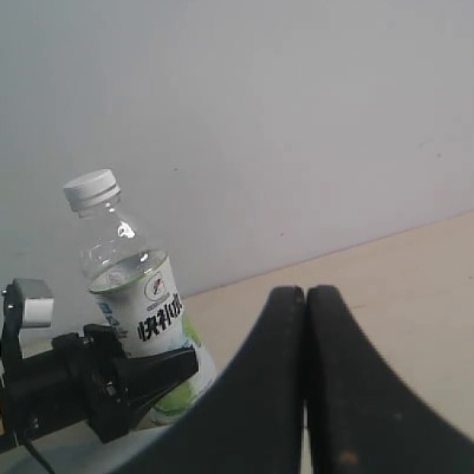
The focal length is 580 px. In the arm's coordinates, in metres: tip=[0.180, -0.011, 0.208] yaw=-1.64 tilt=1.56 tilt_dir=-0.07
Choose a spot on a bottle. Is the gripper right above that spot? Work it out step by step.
Bottle: pixel (137, 303)
Where the gripper would land: below the image
Gap right in the image: about -0.183 m
Gap up in the image: about 0.298 m
Image right, in the arm's axes = (cos(yaw), sin(yaw)) = (cos(-1.64), sin(-1.64)) = (-0.069, -0.998)
Image up, in the arm's axes = (-sin(yaw), cos(yaw)) = (0.998, -0.069)
Move = gap right * image right + gap up * image up = -0.183 * (-0.069, -0.998) + 0.298 * (0.998, -0.069) = (0.310, 0.162) m
New position = tip + move = (0.180, -0.011) + (0.310, 0.162) = (0.490, 0.151) m
Distance to move = sqrt(0.310^2 + 0.162^2) = 0.350 m
Lined up (within 0.02 m)? 0.350 >= 0.02, so no
